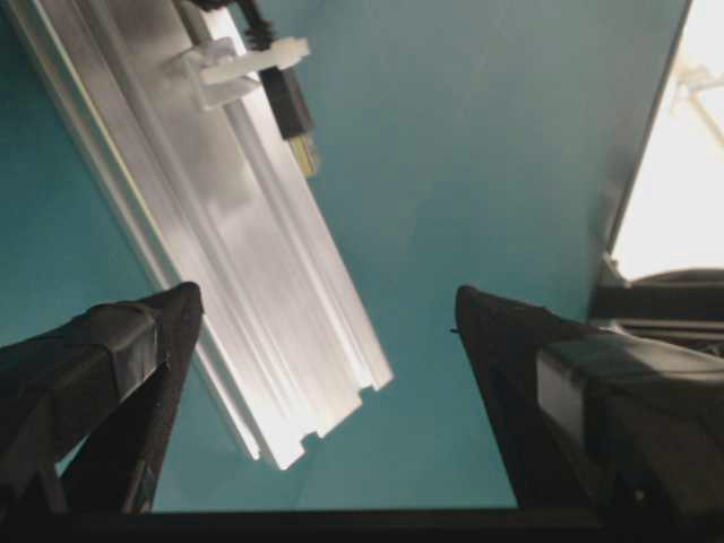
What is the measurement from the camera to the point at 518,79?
0.38 meters

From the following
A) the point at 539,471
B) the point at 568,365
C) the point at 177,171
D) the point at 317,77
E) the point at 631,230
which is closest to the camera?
the point at 568,365

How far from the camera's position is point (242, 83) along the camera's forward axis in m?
0.24

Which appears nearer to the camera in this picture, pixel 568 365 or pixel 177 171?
pixel 568 365

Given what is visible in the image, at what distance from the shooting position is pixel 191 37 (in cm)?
23.5

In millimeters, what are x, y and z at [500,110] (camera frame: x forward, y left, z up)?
(370, -78, 81)

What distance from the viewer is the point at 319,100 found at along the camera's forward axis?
0.30 meters

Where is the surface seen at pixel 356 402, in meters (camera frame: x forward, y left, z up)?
(0.275, -0.003, -0.051)

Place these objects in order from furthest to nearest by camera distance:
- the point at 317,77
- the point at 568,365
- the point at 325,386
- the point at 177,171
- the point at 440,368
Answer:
1. the point at 440,368
2. the point at 317,77
3. the point at 325,386
4. the point at 177,171
5. the point at 568,365

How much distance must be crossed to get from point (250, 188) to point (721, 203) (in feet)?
1.29

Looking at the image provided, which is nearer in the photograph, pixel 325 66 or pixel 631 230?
pixel 325 66

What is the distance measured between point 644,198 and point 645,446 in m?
0.40

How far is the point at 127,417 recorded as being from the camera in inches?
5.35

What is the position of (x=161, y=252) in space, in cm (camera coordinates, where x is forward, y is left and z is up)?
(23.4, 6.1, 0.5)

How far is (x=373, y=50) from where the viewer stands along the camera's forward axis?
0.32 metres

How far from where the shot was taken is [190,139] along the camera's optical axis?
0.23 meters

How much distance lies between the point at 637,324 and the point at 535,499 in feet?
0.90

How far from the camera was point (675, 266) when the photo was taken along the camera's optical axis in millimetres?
462

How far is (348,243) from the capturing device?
30.9cm

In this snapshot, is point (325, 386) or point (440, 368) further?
point (440, 368)

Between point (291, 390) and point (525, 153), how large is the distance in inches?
7.79

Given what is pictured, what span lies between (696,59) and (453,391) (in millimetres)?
314

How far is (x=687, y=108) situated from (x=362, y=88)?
279 mm
